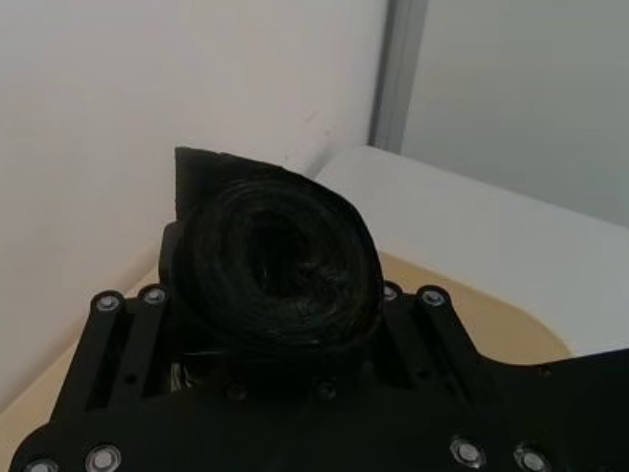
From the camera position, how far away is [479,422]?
0.118m

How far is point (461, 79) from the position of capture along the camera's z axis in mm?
738

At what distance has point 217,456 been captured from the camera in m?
0.113

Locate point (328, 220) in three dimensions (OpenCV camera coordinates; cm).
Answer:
(0.3, -0.4, 14.6)

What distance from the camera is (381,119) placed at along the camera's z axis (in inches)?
31.40

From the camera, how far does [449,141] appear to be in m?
0.790

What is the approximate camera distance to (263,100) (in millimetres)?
480

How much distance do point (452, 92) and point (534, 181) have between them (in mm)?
150

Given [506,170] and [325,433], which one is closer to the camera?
[325,433]

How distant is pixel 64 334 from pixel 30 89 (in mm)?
153

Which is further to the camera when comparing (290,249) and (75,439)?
(290,249)

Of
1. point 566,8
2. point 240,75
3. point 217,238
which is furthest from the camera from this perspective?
point 566,8

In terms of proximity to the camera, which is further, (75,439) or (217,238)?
(217,238)

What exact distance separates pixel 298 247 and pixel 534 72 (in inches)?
25.33

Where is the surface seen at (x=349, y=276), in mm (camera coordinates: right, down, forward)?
(7, 9, 140)

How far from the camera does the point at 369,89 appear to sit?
0.754 m

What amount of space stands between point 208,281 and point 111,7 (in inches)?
8.03

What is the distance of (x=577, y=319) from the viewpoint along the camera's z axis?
1.709 feet

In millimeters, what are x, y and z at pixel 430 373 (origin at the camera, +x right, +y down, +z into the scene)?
(25, 30, 143)

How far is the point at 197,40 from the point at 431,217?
1.030 feet

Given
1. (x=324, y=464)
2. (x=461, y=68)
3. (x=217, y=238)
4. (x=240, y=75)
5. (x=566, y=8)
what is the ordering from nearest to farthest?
(x=324, y=464), (x=217, y=238), (x=240, y=75), (x=566, y=8), (x=461, y=68)

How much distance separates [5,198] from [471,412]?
22.5 cm

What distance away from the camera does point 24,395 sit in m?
0.328
